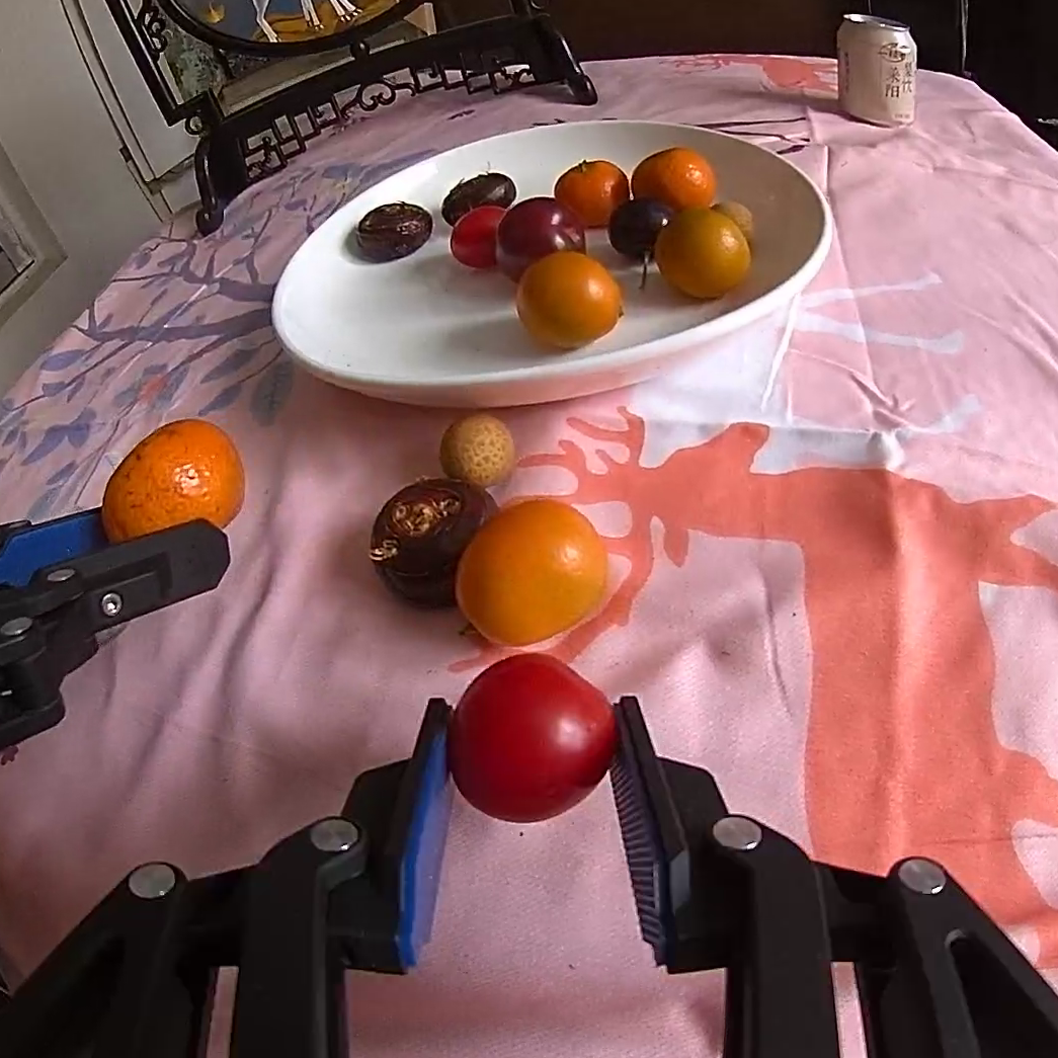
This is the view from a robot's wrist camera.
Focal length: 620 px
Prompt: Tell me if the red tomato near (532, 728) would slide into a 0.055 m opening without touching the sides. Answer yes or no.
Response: Yes.

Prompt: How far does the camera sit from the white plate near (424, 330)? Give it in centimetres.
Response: That's 25.6 cm.

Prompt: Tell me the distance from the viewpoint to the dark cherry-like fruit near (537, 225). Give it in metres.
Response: Its depth is about 0.228 m.

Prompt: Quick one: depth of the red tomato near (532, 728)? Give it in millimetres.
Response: Roughly 103 mm.

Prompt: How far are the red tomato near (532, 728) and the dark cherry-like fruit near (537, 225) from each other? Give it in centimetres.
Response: Roughly 20.7 cm in a straight line.

